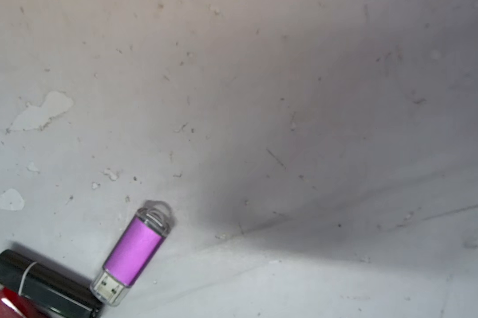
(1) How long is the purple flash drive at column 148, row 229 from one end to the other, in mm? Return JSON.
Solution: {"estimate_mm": 54}
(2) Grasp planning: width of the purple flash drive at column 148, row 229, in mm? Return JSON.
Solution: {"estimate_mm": 17}
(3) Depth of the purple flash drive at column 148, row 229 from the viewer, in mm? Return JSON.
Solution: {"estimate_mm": 139}
